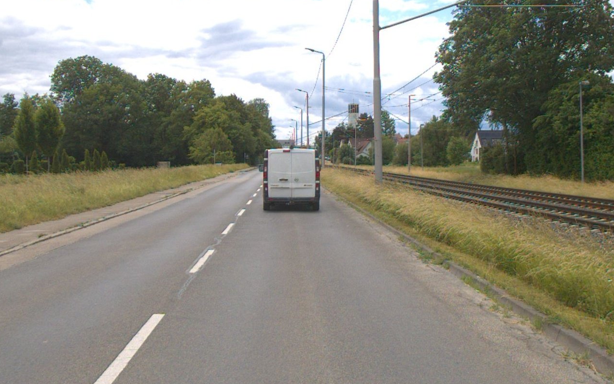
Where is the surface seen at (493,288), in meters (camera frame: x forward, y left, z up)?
(9.47, -2.24, -1.10)

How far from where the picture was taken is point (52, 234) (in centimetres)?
1690

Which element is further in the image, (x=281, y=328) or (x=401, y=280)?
(x=401, y=280)

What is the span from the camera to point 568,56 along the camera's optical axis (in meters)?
62.8

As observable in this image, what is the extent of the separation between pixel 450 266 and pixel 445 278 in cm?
115

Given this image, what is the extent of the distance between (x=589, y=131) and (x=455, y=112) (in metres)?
15.8

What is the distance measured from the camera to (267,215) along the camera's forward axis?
2239 cm

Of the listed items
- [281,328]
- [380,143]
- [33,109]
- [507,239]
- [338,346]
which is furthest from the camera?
[33,109]

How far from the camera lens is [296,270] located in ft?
36.6

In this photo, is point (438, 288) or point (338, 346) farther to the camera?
point (438, 288)

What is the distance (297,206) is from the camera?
2666cm

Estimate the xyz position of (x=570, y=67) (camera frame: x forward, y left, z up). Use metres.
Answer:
(58.25, -19.69, 8.90)

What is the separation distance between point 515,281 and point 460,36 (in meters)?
56.4

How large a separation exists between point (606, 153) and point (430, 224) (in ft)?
122

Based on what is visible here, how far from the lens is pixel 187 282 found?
9972 millimetres

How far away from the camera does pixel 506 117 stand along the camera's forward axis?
209ft

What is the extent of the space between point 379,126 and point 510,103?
4154 cm

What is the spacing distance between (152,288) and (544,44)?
56.5m

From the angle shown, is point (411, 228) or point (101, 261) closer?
point (101, 261)

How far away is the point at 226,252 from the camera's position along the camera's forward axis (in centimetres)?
1317

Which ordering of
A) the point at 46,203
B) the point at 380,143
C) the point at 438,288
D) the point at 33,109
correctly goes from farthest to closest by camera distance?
the point at 33,109 > the point at 380,143 > the point at 46,203 > the point at 438,288

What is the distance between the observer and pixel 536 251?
847 cm

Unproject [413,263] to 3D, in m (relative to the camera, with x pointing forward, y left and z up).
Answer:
(11.97, -1.63, -1.04)
